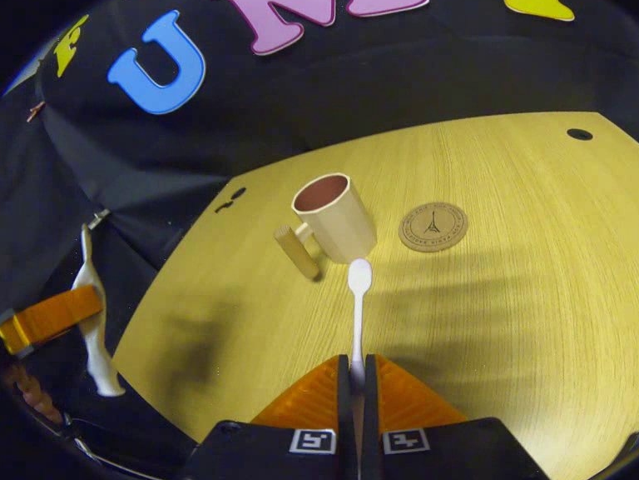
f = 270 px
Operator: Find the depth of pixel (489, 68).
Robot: 345mm
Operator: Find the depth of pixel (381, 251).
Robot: 335mm
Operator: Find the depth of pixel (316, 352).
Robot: 270mm
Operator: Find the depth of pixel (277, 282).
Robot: 384mm
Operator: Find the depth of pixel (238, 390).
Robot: 276mm
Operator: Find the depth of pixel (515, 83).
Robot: 349mm
